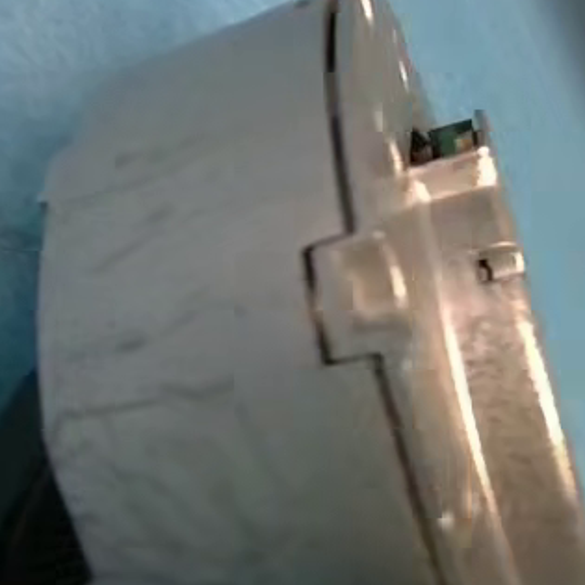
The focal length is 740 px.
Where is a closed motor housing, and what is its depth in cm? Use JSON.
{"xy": [296, 376], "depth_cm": 5.7}
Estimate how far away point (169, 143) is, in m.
0.066
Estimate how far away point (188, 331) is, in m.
0.058
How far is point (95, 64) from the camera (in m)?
0.099
